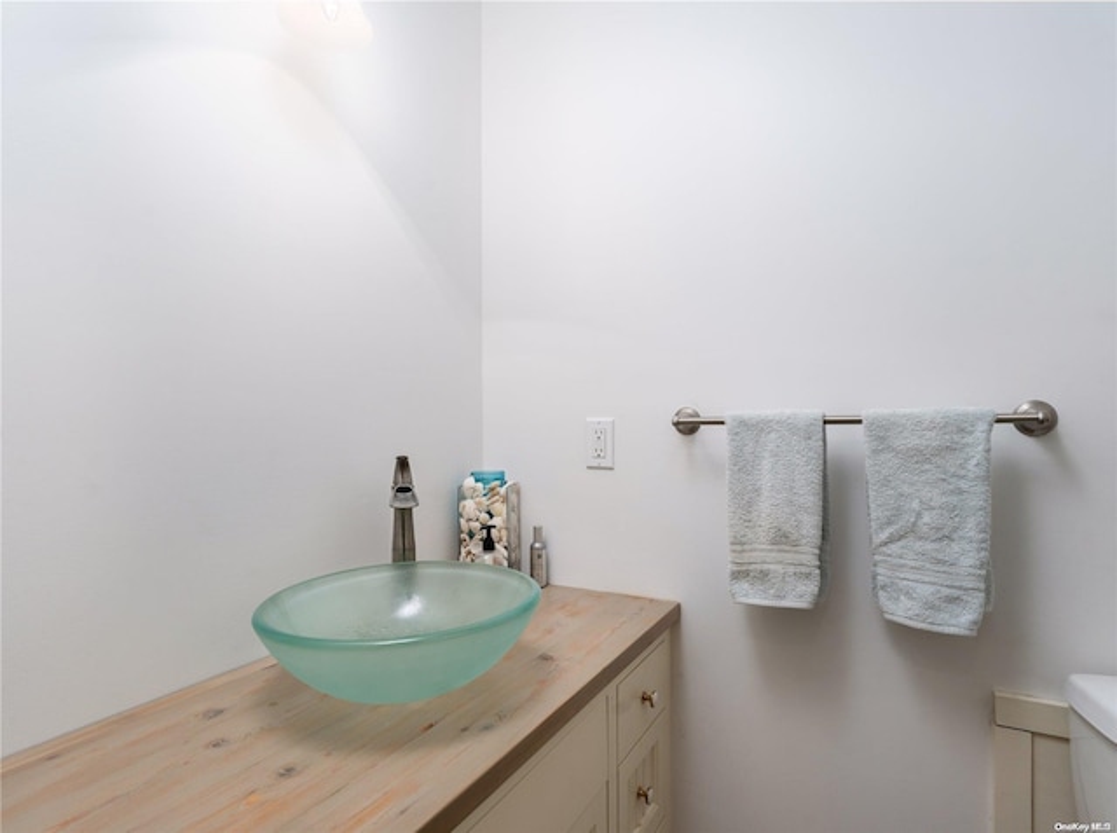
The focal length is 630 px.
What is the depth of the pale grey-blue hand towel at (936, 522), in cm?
106.7
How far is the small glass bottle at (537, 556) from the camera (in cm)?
148.7
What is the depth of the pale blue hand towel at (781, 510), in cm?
117.9
